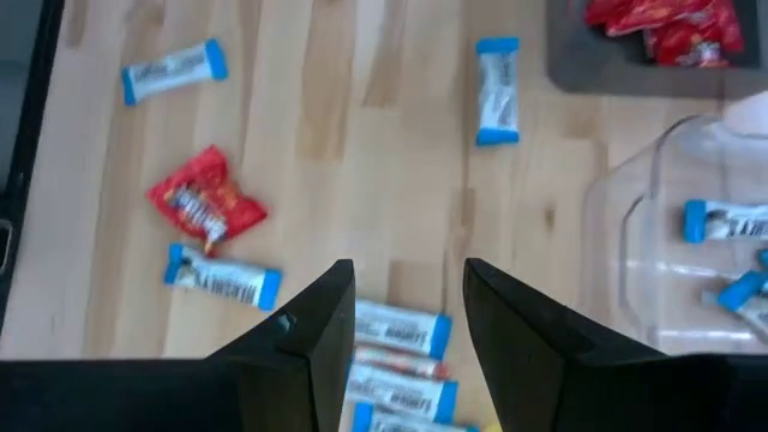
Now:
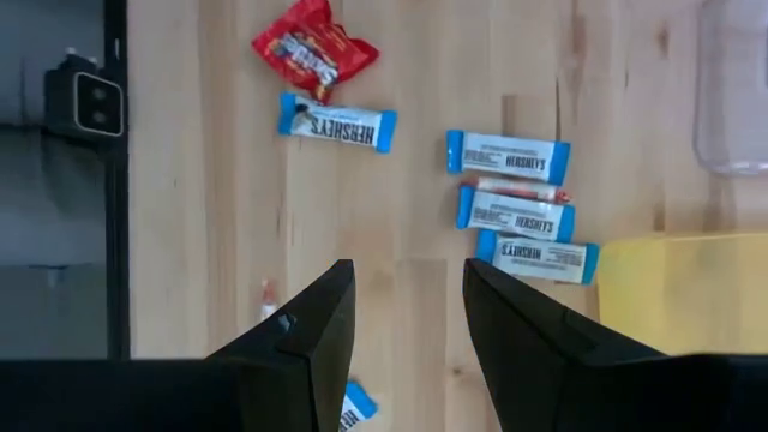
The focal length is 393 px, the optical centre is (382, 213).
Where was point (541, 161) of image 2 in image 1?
[423, 333]
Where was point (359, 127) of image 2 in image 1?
[240, 286]
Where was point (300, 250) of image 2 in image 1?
hidden
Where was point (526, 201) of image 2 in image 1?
[404, 375]
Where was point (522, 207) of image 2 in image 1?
[399, 381]
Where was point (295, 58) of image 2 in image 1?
[187, 211]
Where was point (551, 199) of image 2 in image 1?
[430, 375]
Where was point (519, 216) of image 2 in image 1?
[395, 391]
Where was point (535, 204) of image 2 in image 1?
[413, 379]
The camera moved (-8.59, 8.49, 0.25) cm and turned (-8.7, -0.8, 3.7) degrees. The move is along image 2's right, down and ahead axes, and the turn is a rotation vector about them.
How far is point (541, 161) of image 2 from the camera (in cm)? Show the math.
In image 1: (423, 333)
Lens distortion: small
With the camera's turn undone = (423, 333) rotated by (8.7, 0.8, -3.7) degrees = (433, 267)
Parallax in x = 433 − 541 = -108 px
Pixels from centre = 433 − 382 = 51 px
Depth = (focal length × move right − pixels from centre × move ahead) / parallax = (393 × (-8.59) − 51 × 0.25) / (-108) = (-3375.87 − 12.75) / (-108) = -3388.62 / (-108) = 31.4 cm
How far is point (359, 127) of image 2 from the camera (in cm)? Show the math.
In image 1: (240, 286)
Lens distortion: small
With the camera's turn undone = (240, 286) rotated by (8.7, 0.8, -3.7) degrees = (252, 234)
Parallax in x = 252 − 359 = -107 px
Pixels from centre = 252 − 382 = -130 px
Depth = (focal length × move right − pixels from centre × move ahead) / parallax = (393 × (-8.59) − (-130) × 0.25) / (-107) = (-3375.87 − (-32.5)) / (-107) = -3343.37 / (-107) = 31.2 cm
